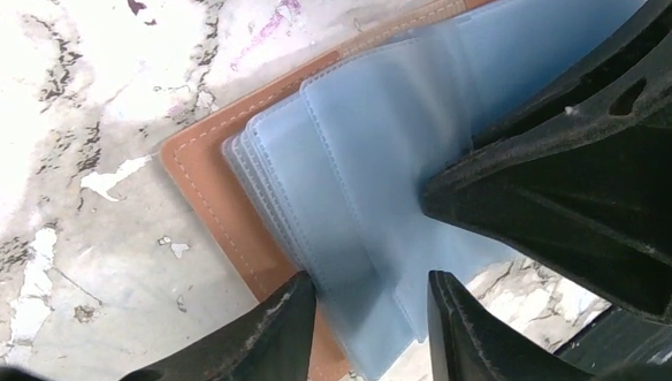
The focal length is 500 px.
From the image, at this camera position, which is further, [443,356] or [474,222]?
[474,222]

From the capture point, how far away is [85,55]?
131 millimetres

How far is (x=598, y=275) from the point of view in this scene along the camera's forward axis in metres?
0.127

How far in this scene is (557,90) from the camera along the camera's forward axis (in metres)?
0.131

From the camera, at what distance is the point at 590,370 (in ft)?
0.816

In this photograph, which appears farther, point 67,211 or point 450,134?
point 450,134

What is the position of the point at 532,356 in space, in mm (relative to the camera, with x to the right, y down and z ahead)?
(33, 28, 78)

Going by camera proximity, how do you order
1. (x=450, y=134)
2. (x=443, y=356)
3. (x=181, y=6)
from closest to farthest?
(x=443, y=356)
(x=181, y=6)
(x=450, y=134)

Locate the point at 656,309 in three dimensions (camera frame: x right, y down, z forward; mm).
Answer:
(82, 30, 116)

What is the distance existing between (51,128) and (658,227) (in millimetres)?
150

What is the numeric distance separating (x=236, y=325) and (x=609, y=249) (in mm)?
95

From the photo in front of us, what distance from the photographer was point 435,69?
0.154 meters

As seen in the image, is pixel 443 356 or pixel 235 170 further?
pixel 235 170

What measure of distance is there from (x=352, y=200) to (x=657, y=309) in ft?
0.292

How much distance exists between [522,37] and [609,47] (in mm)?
41

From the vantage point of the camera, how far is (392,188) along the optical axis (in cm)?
15.8

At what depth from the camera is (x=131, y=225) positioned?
0.479 feet

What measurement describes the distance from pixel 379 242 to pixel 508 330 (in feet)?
0.235

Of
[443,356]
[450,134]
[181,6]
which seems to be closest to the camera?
[443,356]

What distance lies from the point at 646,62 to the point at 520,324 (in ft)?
0.497

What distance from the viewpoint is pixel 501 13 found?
0.512 feet

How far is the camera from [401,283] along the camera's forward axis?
0.552 ft

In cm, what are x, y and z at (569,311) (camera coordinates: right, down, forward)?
(11.3, 5.9, 22.8)
